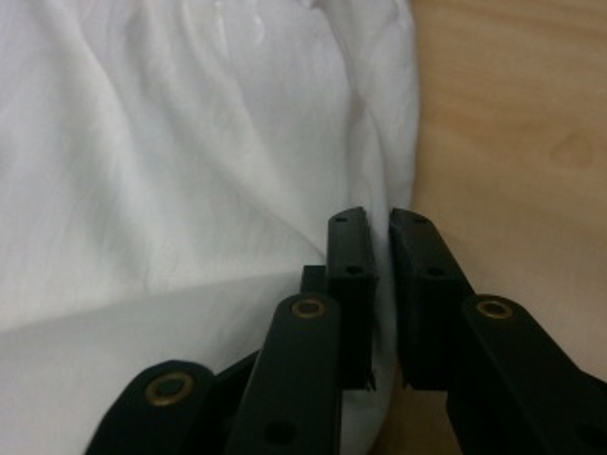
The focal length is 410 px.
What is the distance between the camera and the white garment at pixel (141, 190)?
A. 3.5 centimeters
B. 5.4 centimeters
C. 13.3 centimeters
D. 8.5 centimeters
C
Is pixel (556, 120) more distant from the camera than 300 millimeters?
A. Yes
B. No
B
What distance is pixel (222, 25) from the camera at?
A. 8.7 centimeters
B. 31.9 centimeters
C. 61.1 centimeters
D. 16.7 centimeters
D
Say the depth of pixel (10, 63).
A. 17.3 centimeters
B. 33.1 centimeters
A
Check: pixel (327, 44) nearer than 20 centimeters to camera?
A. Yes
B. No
A
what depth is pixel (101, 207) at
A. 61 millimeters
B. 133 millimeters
B
